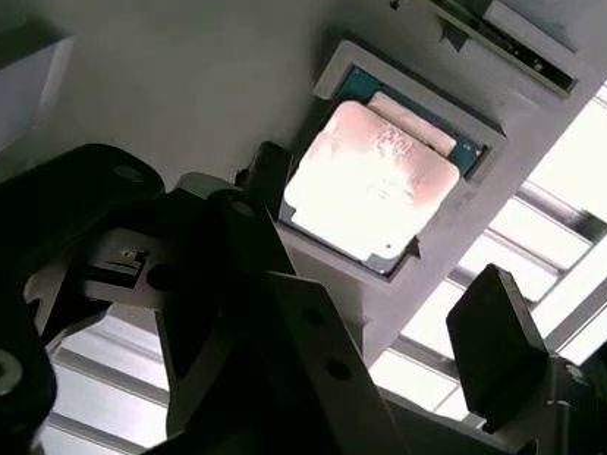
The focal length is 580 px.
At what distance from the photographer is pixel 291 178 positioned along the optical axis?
17.9 centimetres

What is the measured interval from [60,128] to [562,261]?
0.586 feet

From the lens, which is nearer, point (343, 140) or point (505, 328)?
point (505, 328)

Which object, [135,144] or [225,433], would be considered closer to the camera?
[225,433]

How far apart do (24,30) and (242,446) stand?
0.486 feet

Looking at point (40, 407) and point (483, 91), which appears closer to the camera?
point (40, 407)

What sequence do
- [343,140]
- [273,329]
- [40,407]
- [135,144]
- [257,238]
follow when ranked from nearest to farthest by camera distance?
[40,407]
[273,329]
[257,238]
[343,140]
[135,144]

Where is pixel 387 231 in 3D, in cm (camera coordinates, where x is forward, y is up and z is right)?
(18.2, -0.1, 2.7)

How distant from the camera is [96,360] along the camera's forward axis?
0.248m

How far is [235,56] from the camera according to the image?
175 mm

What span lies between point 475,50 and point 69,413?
229mm

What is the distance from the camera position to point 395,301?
214mm

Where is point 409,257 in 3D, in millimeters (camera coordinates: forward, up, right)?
(189, -10, 35)

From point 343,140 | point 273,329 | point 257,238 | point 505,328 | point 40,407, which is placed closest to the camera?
point 40,407

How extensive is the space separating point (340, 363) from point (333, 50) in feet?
0.376

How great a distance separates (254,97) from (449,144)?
0.199 feet

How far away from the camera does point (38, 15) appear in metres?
0.174

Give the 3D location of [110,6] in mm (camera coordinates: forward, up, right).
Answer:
(172, 62, -54)

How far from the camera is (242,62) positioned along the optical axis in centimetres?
17.6

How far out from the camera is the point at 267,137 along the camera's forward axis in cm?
18.7

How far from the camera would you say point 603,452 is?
0.092 m

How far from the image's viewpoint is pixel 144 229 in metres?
0.105

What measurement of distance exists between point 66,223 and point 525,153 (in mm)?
141
